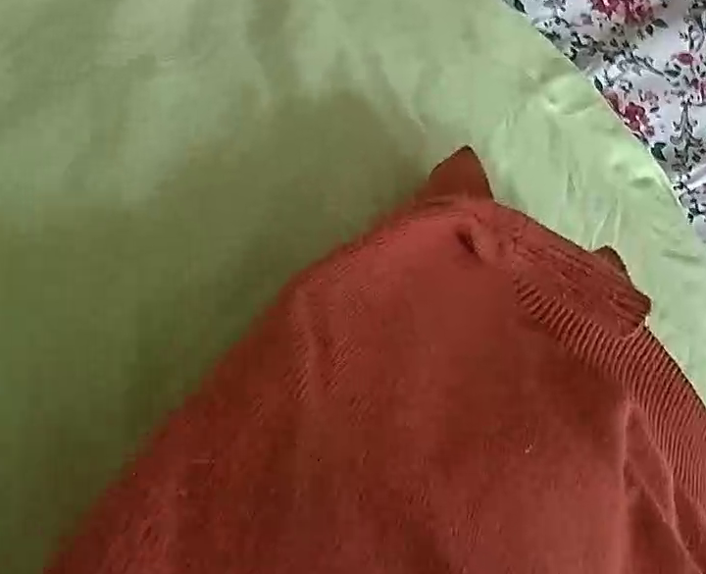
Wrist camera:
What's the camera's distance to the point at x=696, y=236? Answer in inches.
18 inches.

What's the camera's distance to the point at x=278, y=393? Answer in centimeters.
Around 14 centimeters.

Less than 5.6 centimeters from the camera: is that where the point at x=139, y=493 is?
Nope.

